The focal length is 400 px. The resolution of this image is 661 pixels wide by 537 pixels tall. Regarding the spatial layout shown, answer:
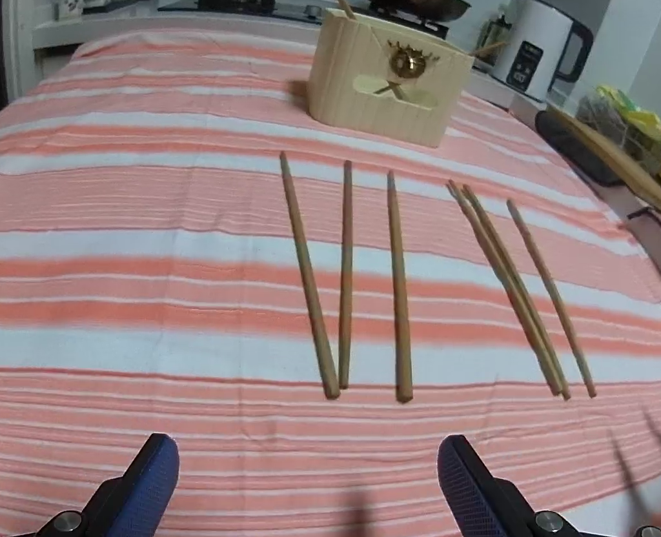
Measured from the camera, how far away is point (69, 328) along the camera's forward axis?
166 mm

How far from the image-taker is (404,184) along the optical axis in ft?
1.156

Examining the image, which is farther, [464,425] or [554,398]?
[554,398]

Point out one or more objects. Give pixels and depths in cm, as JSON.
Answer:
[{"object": "striped cloth", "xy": [51, 308], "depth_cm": 17.1}]

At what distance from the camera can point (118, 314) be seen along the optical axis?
180mm

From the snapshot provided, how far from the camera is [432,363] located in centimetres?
20.6

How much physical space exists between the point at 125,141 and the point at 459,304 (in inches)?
11.90

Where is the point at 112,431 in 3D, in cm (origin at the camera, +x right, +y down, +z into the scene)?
(-9.0, 6.4, 13.6)

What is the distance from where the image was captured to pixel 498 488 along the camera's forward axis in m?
0.076

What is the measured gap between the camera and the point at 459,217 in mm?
336

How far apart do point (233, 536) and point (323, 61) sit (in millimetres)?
424

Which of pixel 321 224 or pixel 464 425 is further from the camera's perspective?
pixel 321 224

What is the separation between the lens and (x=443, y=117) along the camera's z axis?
0.426 m

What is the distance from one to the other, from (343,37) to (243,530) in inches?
16.19

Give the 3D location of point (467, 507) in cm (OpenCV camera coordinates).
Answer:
(3.5, 5.7, 8.1)

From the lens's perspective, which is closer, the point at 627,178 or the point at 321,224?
the point at 321,224

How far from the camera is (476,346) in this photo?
0.224 m

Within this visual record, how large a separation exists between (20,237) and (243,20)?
620 millimetres
